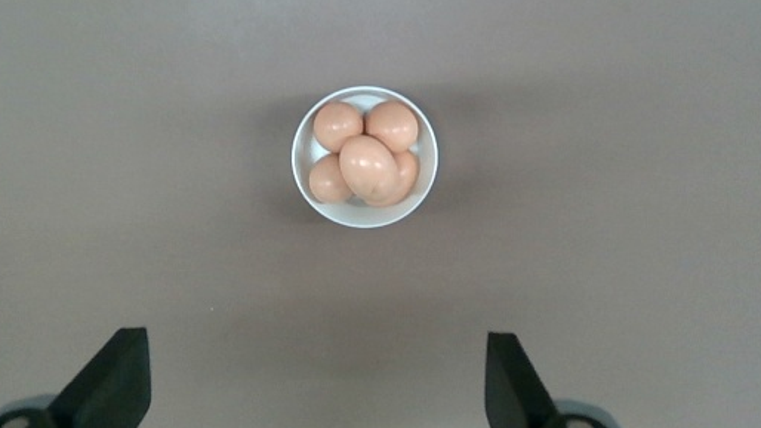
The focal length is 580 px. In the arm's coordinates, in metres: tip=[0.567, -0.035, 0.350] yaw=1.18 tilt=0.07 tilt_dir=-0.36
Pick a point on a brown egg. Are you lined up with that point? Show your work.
Brown egg: at (338, 122)
Going straight down, the gripper lands at: (342, 143)
Offset right in the image ≈ -0.003 m
Offset up in the image ≈ 0.016 m
Image right, in the arm's axes = (cos(yaw), sin(yaw)) = (cos(1.18), sin(1.18)) = (0.381, 0.925)
Image up, in the arm's axes = (-sin(yaw), cos(yaw)) = (-0.925, 0.381)
Move = offset right × image right + offset up × image up = -0.003 × (0.381, 0.925) + 0.016 × (-0.925, 0.381) = (-0.016, 0.003) m
Target = tip + move = (0.567, -0.035) + (-0.016, 0.003) = (0.551, -0.032) m
Length of the move = √((-0.016)² + 0.003²) = 0.016 m
Lined up (within 0.02 m)? 0.016 < 0.02, so yes
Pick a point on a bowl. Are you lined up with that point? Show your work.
Bowl: at (351, 214)
Going straight down, the gripper lands at: (342, 143)
Offset right in the image ≈ 0.006 m
Offset up in the image ≈ -0.065 m
Image right, in the arm's axes = (cos(yaw), sin(yaw)) = (cos(1.18), sin(1.18)) = (0.381, 0.925)
Image up, in the arm's axes = (-sin(yaw), cos(yaw)) = (-0.925, 0.381)
Move = offset right × image right + offset up × image up = 0.006 × (0.381, 0.925) + (-0.065) × (-0.925, 0.381) = (0.062, -0.019) m
Target = tip + move = (0.567, -0.035) + (0.062, -0.019) = (0.629, -0.054) m
Length of the move = √(0.062² + (-0.019)²) = 0.065 m
Lined up (within 0.02 m)? 0.065 ≥ 0.02, so no
